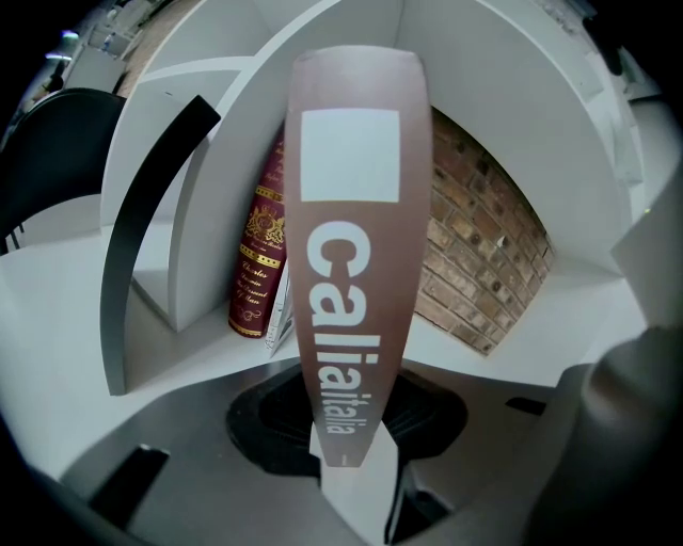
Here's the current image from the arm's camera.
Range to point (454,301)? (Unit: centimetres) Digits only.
41.7
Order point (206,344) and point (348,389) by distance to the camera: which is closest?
point (348,389)
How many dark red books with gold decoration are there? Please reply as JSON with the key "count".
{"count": 1}
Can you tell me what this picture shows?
A gripper is holding a brownish item with white lettering in front of white shelving, with a dark red book with gold decoration and a brick-patterned surface behind it.
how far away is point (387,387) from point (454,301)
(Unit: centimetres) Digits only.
46.5
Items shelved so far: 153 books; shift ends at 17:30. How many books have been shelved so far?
153 books
